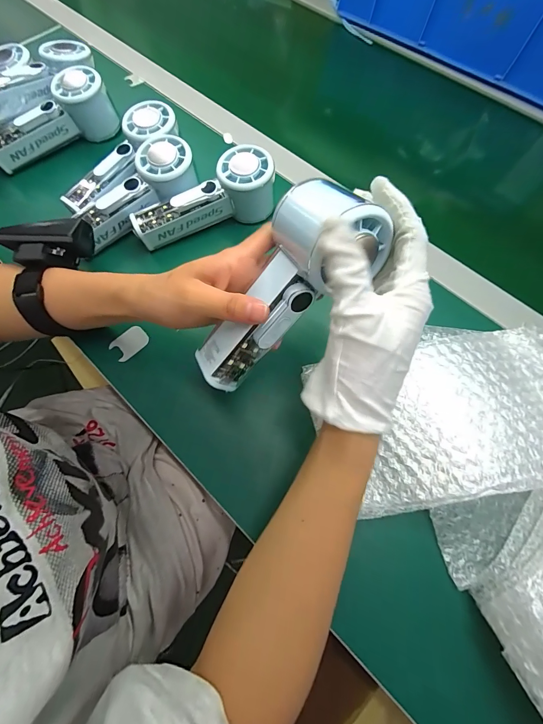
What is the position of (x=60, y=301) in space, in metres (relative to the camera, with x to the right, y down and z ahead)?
(-0.168, -0.052, 0.252)

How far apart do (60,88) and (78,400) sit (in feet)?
1.24

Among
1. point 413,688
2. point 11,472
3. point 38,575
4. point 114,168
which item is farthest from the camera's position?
point 114,168

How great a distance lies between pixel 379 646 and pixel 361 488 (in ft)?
0.47

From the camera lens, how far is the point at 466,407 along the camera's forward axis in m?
0.27

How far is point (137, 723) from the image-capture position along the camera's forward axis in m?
0.19

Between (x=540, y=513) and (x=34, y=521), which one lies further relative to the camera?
(x=540, y=513)

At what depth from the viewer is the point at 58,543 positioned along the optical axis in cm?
21.9

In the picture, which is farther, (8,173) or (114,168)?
(8,173)

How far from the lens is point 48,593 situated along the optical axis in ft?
0.65

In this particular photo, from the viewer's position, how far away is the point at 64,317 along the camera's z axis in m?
0.26

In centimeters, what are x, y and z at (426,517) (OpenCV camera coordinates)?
(12.0, 11.5, 27.1)

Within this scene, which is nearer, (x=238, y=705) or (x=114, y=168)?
(x=238, y=705)

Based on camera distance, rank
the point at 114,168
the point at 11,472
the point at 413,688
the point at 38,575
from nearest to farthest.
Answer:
the point at 38,575 → the point at 11,472 → the point at 413,688 → the point at 114,168

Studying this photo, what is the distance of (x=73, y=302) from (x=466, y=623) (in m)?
0.37

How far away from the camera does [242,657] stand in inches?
8.90

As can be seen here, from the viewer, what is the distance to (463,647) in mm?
255

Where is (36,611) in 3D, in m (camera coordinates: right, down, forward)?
(-0.124, 0.127, 0.189)

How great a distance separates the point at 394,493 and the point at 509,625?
0.09 m

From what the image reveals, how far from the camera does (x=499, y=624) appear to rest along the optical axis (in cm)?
23.5

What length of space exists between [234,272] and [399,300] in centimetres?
10.3

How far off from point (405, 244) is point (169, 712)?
11.23 inches

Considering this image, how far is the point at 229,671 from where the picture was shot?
22.5 cm
